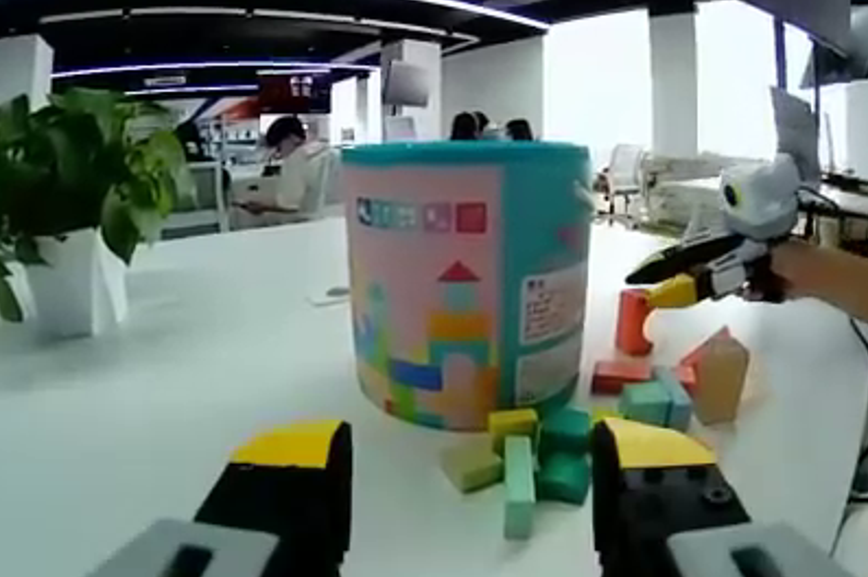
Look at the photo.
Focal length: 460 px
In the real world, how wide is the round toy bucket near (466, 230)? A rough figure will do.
Approximately 0.17 meters.
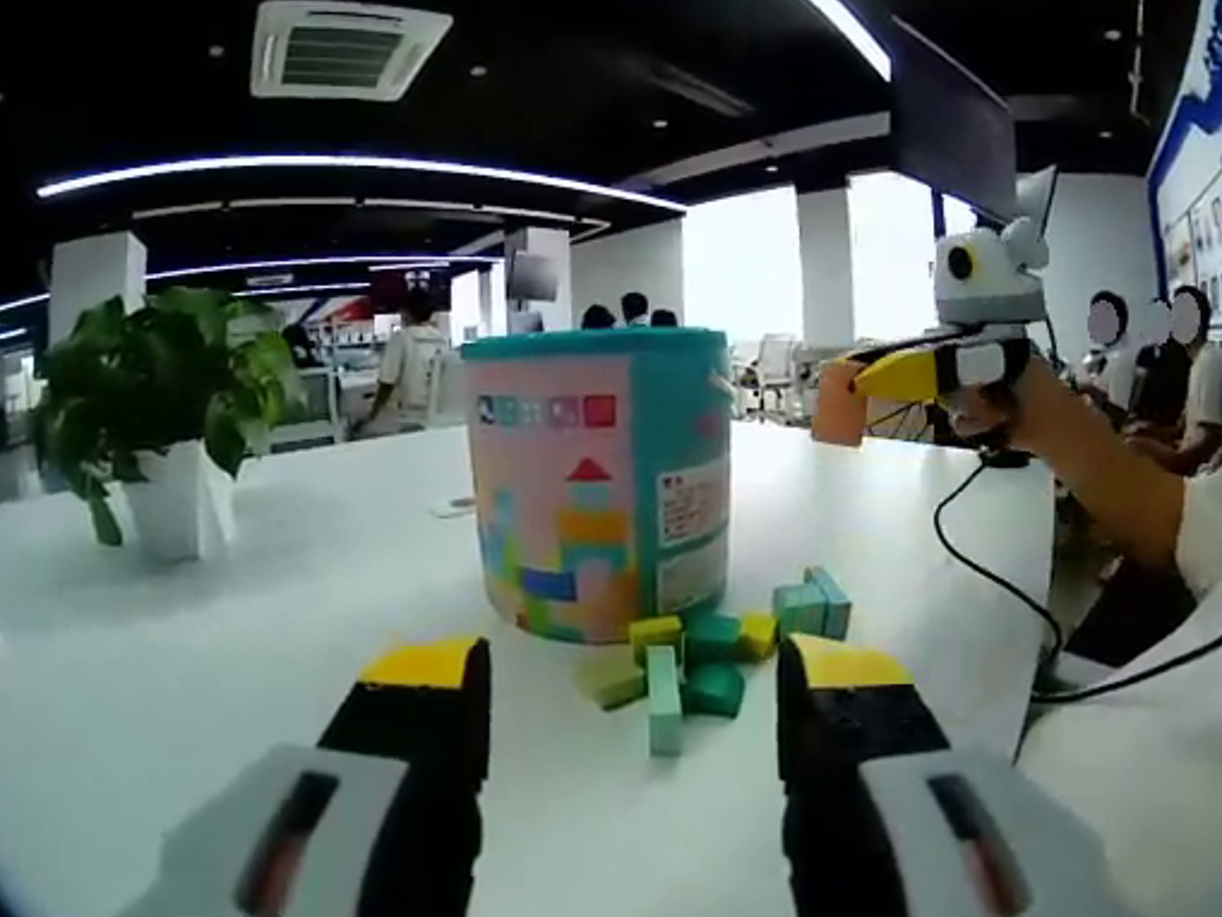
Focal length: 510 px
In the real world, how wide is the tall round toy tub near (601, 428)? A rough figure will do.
Approximately 0.17 meters.
